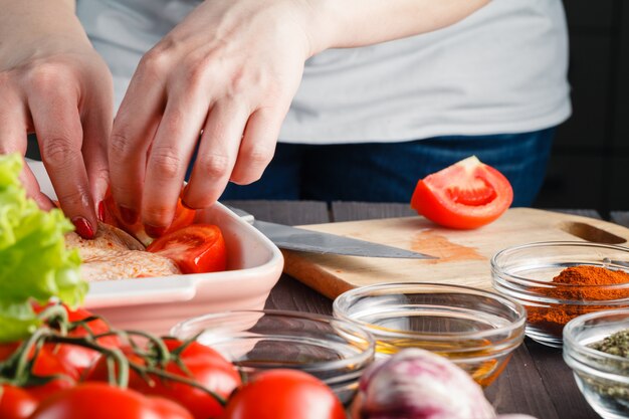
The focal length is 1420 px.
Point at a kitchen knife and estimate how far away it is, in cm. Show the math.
Location: (324, 241)
Edge pixels: (229, 207), (434, 257)
Apparent span = √((434 - 229)² + (257 - 207)²) = 211 px
True span ≈ 19.7 cm
Distance = focal length · true span / apparent span = 1420 · 19.7 / 211 = 132.6 cm
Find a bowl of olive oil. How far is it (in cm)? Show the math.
Location: (439, 323)
Edge pixels: (335, 300), (521, 339)
Apparent span = √((521 - 335)² + (339 - 300)²) = 190 px
True span ≈ 14.1 cm
Distance = focal length · true span / apparent span = 1420 · 14.1 / 190 = 105.4 cm
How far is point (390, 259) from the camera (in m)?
1.333
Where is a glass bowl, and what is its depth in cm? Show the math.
Location: (287, 344)
Edge pixels: (175, 326), (372, 360)
Apparent span = √((372 - 175)² + (360 - 326)²) = 200 px
True span ≈ 12.5 cm
Distance = focal length · true span / apparent span = 1420 · 12.5 / 200 = 88.8 cm
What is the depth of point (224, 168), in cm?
114.8
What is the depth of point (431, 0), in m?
1.532
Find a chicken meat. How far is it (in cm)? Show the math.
Location: (118, 256)
Edge pixels: (65, 244), (180, 271)
Apparent span = √((180 - 65)² + (271 - 244)²) = 118 px
True span ≈ 9.1 cm
Distance = focal length · true span / apparent span = 1420 · 9.1 / 118 = 109.5 cm
